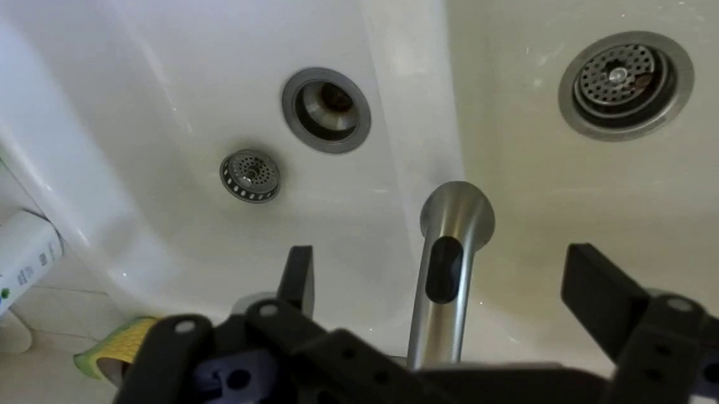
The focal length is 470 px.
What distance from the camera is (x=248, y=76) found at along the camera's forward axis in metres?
0.560

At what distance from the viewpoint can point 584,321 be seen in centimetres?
14.8

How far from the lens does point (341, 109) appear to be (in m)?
0.559

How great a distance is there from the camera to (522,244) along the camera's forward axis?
0.524 metres

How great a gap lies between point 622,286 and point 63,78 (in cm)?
55.8

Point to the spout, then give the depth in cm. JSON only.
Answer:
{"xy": [458, 216], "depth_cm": 31.0}

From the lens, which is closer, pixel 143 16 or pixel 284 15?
pixel 284 15

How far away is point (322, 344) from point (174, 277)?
53.4cm

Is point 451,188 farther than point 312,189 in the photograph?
No

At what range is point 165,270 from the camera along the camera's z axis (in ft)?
1.911

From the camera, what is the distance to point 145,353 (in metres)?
0.098

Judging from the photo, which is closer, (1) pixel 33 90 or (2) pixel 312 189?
(1) pixel 33 90

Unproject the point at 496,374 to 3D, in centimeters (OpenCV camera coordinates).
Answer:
(2.8, 3.5, 9.5)

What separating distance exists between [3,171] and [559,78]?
1.882ft

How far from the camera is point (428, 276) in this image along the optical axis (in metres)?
0.289

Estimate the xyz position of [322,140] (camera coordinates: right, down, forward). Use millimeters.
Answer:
(-46, -78, 586)

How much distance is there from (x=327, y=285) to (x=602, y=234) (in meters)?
0.303

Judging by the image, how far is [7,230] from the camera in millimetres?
491
